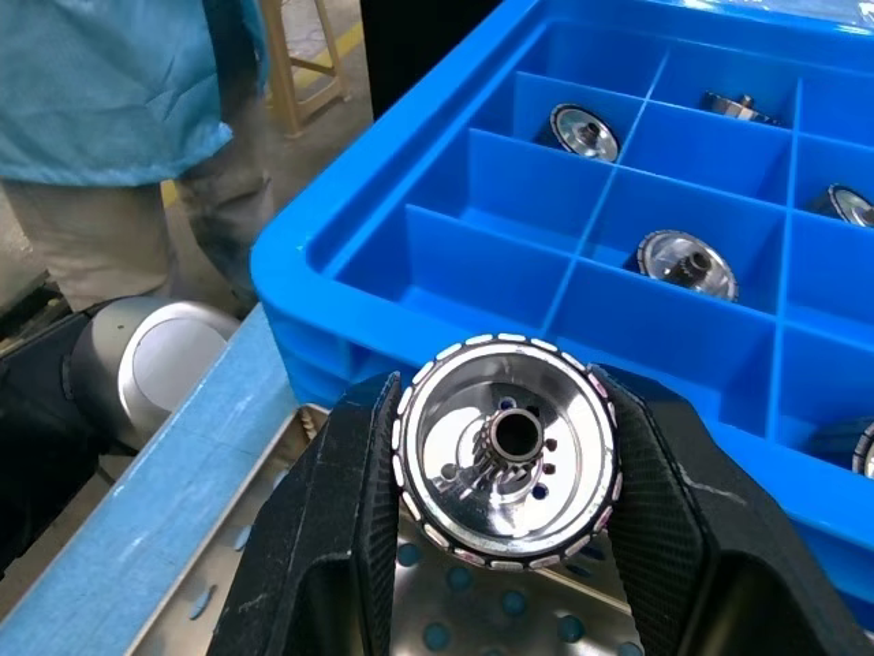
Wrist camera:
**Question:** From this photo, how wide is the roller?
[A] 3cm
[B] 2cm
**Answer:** [A] 3cm

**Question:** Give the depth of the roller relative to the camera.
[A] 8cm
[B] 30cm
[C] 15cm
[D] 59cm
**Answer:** [A] 8cm

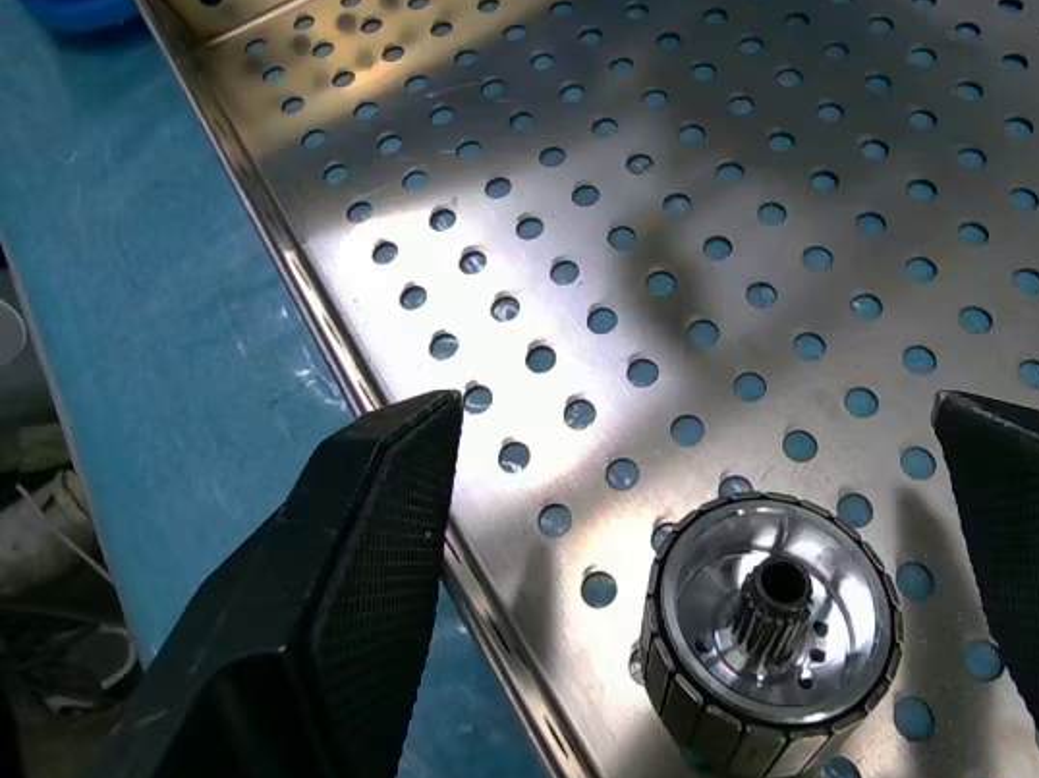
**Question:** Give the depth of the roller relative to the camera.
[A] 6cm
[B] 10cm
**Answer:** [B] 10cm

